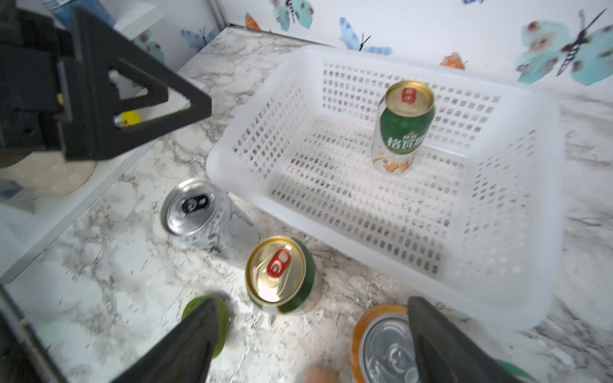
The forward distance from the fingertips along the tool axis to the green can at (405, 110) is 19 cm.
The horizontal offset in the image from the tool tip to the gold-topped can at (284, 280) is 2 cm to the left.
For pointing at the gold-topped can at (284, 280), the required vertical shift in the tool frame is down.
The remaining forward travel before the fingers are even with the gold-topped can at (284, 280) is 7 cm.
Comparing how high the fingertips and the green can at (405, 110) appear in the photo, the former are lower.
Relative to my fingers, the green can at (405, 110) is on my right.
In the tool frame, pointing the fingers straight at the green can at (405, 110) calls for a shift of 11 cm to the right and 6 cm up.
